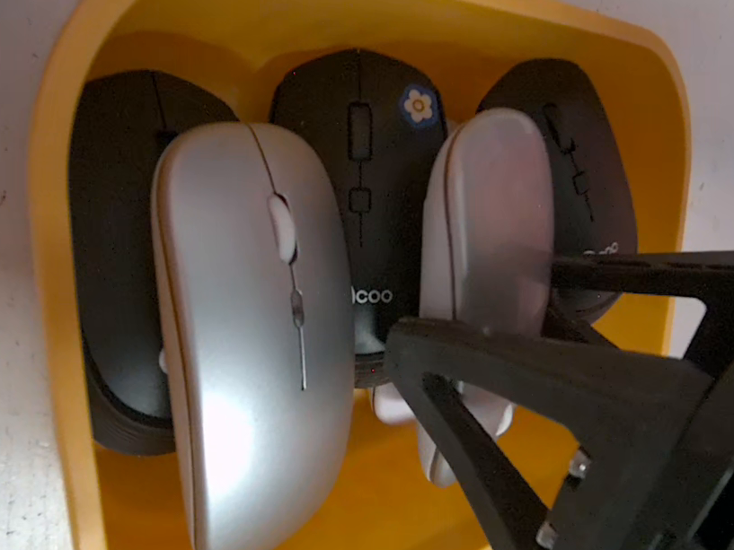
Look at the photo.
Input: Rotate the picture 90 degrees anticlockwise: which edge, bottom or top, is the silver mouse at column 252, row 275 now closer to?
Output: Bottom
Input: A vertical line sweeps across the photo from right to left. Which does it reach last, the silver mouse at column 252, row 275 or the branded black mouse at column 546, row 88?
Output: The silver mouse
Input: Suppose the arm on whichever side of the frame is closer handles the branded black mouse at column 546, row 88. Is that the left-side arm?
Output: No
